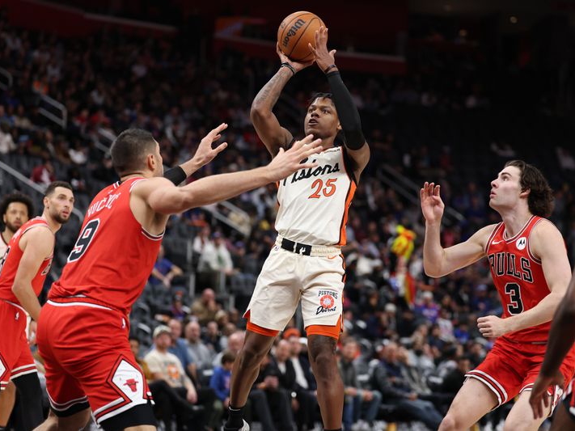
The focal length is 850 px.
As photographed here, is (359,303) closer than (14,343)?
No

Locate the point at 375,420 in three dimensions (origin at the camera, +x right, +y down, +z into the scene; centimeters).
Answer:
(143, 334, 1377)

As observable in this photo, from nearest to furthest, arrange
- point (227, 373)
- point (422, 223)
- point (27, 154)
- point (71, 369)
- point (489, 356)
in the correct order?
point (71, 369)
point (489, 356)
point (227, 373)
point (27, 154)
point (422, 223)

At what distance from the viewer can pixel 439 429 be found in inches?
232

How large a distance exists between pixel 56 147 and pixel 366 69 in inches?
601

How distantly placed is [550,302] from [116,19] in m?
21.5

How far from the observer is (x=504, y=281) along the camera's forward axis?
6.17 metres

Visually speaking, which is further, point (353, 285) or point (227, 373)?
point (353, 285)

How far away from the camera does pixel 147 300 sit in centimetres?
1441

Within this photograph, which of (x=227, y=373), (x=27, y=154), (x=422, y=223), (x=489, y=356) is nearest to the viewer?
(x=489, y=356)

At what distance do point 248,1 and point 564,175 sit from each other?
1180 centimetres

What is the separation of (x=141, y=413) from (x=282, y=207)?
88.2 inches

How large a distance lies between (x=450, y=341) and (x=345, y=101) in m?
10.4

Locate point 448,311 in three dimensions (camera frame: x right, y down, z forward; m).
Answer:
(3.44, 2.06, 18.08)

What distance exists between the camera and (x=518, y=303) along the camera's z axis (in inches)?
240

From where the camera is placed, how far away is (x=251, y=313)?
634cm

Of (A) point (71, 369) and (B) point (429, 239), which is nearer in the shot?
(A) point (71, 369)

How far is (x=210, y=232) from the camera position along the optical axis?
17.9 m

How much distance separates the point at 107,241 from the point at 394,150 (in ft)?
68.0

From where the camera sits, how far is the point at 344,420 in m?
13.2

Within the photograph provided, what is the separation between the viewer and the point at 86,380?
486 centimetres

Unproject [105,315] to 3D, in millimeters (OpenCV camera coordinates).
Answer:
(-1055, 582, 4916)

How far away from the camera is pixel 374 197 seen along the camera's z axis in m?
22.4
